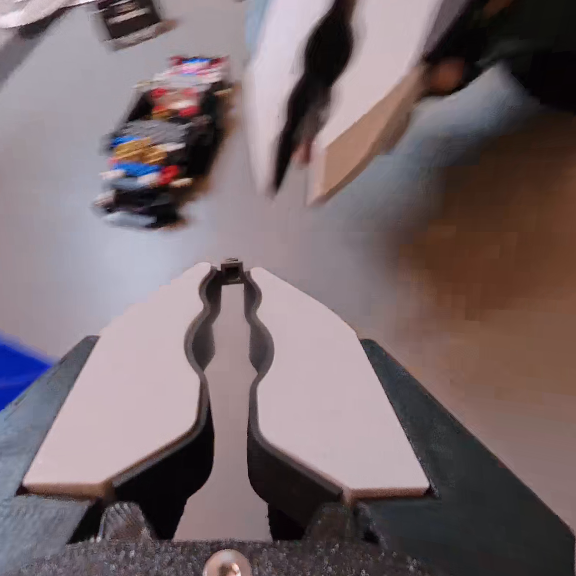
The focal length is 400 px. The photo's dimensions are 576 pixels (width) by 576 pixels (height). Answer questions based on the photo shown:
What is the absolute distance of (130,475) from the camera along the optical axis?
6.0 centimetres

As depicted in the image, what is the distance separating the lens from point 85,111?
0.330 m

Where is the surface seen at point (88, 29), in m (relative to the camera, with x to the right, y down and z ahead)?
(-0.208, -0.267, 0.398)

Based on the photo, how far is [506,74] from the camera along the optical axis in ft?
1.047

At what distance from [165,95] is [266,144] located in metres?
0.186

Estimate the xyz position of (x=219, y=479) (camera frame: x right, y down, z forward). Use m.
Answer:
(-0.033, 0.090, 0.183)

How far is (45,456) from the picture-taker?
0.061 m

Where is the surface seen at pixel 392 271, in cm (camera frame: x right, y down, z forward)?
(5.7, -0.9, 23.8)

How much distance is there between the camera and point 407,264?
0.786 ft

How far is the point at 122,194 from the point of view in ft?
0.837

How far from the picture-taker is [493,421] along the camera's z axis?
0.640 feet

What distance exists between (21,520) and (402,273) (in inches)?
8.44

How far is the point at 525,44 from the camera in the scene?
24.8cm

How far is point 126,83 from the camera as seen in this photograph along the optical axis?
0.347 meters

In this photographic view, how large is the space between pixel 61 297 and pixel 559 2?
31.7 centimetres
